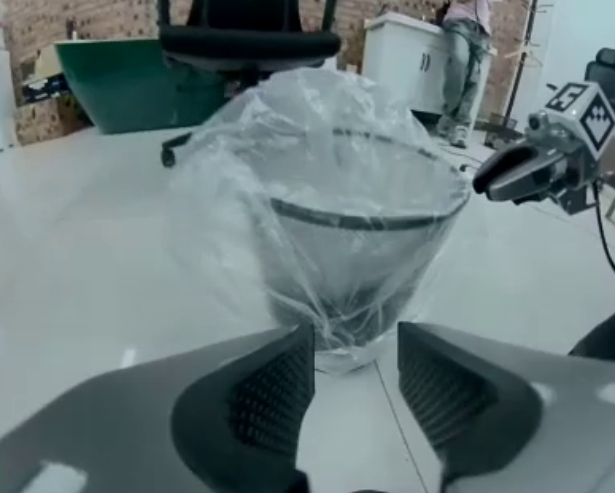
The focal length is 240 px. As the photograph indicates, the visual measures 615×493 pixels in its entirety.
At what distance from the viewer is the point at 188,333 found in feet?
1.23

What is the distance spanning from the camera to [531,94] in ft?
4.71

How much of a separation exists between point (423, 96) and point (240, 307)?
1880 mm

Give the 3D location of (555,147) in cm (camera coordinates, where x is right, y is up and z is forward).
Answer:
(28.3, 11.0, 17.0)

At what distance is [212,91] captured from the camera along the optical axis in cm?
132.2

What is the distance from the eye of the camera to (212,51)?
0.48 meters

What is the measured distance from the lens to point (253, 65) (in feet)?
1.85

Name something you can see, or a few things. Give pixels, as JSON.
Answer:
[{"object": "clear trash bag", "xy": [323, 175]}]

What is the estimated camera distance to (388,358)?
1.099 feet

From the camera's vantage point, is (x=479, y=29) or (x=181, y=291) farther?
(x=479, y=29)

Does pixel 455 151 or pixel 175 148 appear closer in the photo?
pixel 175 148

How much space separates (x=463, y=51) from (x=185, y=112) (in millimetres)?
1799

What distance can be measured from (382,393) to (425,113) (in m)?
2.27

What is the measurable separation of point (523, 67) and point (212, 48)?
267.5 cm

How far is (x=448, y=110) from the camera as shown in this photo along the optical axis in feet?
4.44

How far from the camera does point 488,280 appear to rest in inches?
17.05

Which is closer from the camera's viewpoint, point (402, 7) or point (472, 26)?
point (472, 26)

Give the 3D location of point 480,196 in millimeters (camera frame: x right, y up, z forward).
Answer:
(653, 181, 746)
